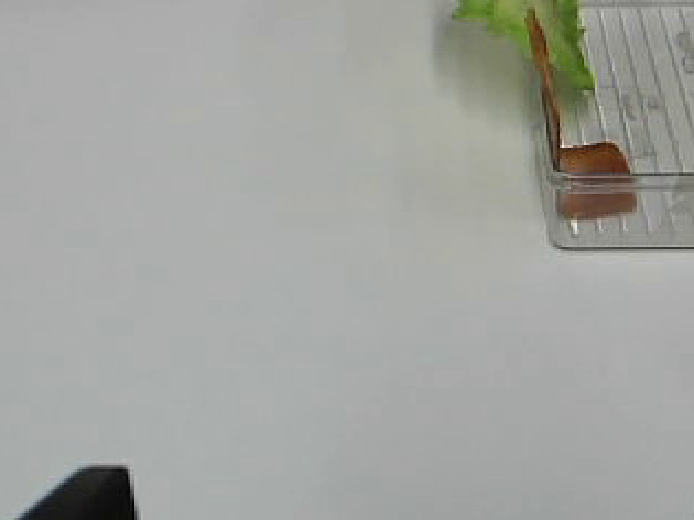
What's the camera's distance to the surface at [653, 27]? I need it in mm. Digits only.
566

Depth of the surface at [329, 45] from the viewer? I need it in mm. Digits only.
559

Determine whether the surface at [432, 470] is positioned farther from the camera than the surface at [73, 135]. Return a boolean.
False

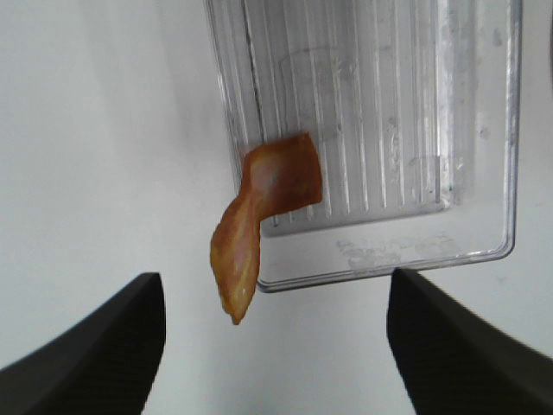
What's the camera's distance to the surface at [92, 402]? I need it in mm. Digits only.
76

Depth of the surface at [440, 109] from the viewer? I need it in mm. Digits only.
245

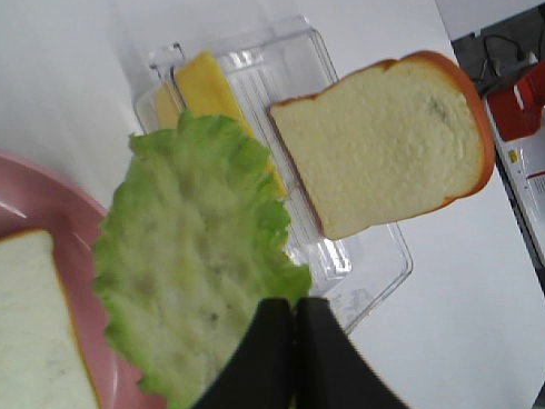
What's the camera's distance to the surface at [335, 293]? I need it in mm. Digits only.
392

Depth of the surface at [56, 392] from the viewer? I need it in mm. Digits only.
241

